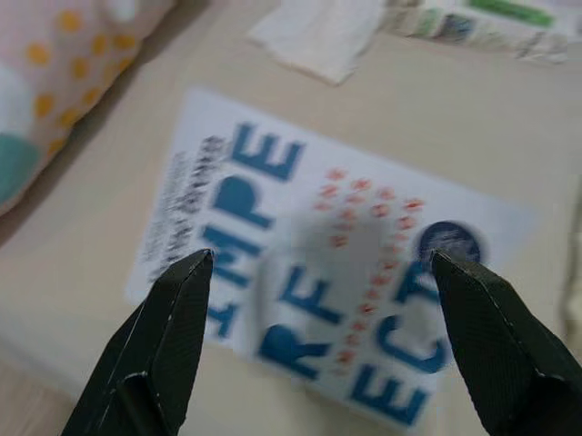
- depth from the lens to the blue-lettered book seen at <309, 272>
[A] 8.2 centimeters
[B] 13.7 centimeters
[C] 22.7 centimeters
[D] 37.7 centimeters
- [C] 22.7 centimeters
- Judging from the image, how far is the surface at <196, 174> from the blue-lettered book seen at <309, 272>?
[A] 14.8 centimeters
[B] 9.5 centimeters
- [B] 9.5 centimeters
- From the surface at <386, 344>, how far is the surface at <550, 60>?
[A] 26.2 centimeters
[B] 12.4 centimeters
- [A] 26.2 centimeters
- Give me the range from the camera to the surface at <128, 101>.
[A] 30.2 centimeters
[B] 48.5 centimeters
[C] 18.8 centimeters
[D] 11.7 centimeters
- [A] 30.2 centimeters
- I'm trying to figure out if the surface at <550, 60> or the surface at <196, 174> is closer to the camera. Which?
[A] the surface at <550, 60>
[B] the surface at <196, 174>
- [B] the surface at <196, 174>
